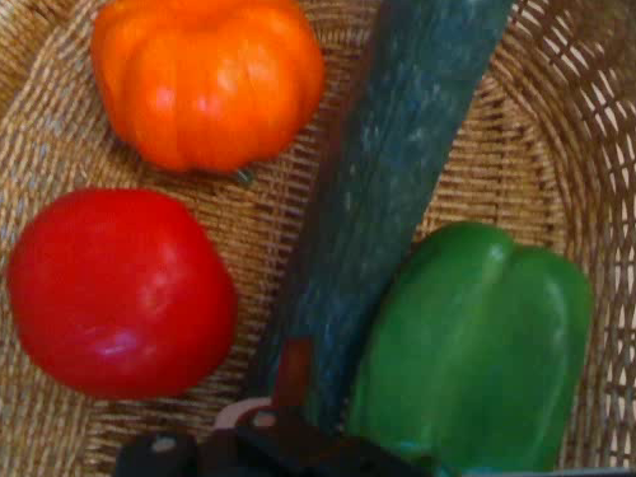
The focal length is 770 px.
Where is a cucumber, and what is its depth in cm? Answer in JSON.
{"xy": [403, 159], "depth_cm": 23.8}
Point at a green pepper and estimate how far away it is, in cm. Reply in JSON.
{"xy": [475, 342], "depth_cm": 22.6}
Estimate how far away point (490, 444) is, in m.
0.217
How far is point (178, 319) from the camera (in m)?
0.244
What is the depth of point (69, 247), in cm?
24.4
